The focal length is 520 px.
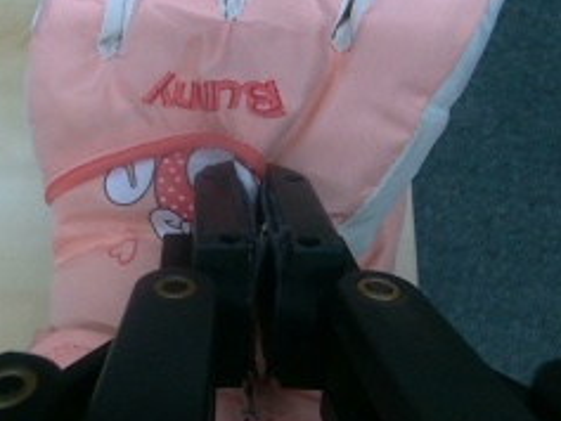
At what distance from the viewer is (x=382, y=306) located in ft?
0.234

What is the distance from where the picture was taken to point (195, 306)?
68mm

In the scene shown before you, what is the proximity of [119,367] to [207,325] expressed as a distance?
0.042 feet

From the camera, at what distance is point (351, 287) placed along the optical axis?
0.248 feet

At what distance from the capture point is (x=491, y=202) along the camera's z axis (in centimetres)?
97.4

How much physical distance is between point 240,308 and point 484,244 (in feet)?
3.053

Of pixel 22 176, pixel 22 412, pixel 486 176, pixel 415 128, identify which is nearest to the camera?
pixel 22 412

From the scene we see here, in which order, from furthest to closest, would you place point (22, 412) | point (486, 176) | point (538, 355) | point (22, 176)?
point (486, 176) → point (538, 355) → point (22, 176) → point (22, 412)

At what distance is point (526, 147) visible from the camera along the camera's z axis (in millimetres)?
1026

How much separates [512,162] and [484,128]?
0.077 metres

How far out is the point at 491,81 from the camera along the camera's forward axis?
106.1 centimetres

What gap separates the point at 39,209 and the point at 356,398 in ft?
0.591

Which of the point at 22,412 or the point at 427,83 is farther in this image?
the point at 427,83

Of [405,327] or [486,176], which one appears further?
[486,176]

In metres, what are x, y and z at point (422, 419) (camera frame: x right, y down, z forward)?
(0.013, 0.020, 0.053)

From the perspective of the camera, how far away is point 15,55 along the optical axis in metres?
0.230

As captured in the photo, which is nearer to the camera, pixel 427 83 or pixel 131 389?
pixel 131 389

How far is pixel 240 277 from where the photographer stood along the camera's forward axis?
0.266ft

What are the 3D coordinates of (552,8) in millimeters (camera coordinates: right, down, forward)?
(559, -424, 1152)

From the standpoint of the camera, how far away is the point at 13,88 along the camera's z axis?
224 mm

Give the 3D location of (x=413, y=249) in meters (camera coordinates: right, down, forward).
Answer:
(0.056, 0.017, 0.237)

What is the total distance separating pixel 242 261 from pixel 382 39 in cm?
7.9
